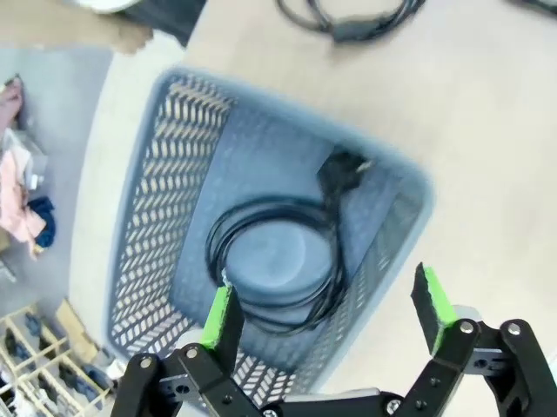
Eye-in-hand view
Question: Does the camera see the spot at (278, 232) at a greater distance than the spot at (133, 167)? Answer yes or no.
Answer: Yes.

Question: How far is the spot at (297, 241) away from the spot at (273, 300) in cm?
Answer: Approximately 8.1 cm.

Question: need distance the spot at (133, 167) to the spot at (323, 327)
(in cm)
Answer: Approximately 26.6 cm.

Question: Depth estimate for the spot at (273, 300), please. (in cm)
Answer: Approximately 36.7 cm.

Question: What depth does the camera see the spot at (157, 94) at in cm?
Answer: Approximately 22.7 cm.

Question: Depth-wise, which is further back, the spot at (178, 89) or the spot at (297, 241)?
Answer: The spot at (297, 241).

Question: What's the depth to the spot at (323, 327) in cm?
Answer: Approximately 35.0 cm.

